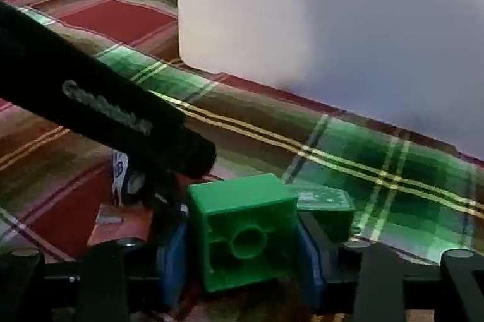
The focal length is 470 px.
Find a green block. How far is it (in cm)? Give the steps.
Position in the image: (244, 235)
Opposite edges: (239, 178), (255, 284)
Span in the image = sqrt((255 - 239)^2 + (284 - 178)^2) = 107 px
Real span ≈ 3.2 cm
Depth = focal length * real span / span in the image = 470 * 3.2 / 107 = 14.1 cm
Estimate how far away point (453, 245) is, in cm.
18.8
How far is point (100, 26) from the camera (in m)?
0.37
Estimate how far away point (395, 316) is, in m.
0.07
